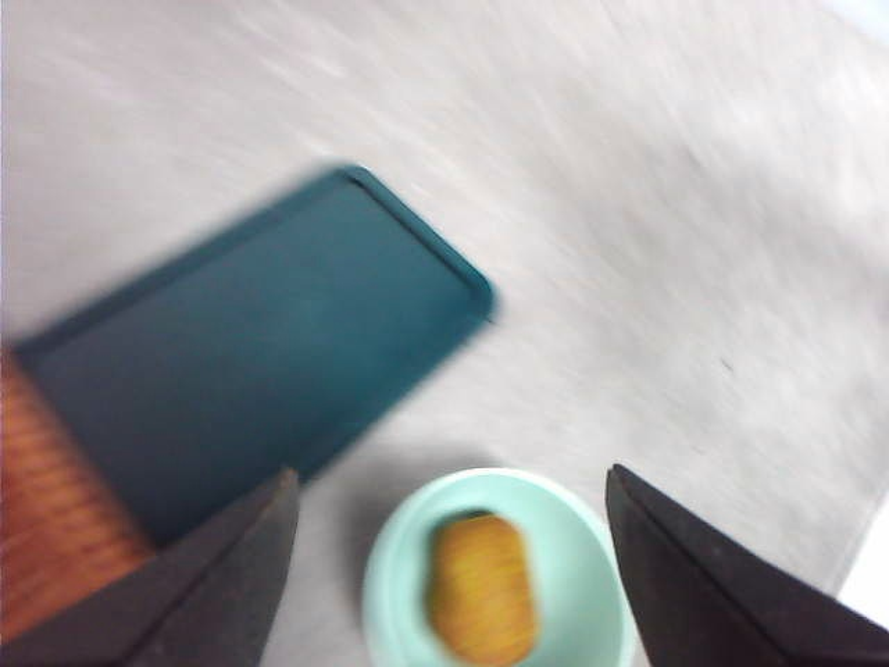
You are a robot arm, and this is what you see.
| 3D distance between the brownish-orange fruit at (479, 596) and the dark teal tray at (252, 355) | 0.19 meters |
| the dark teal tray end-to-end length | 0.25 meters |
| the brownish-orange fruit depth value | 0.29 meters |
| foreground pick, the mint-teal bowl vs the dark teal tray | The mint-teal bowl |
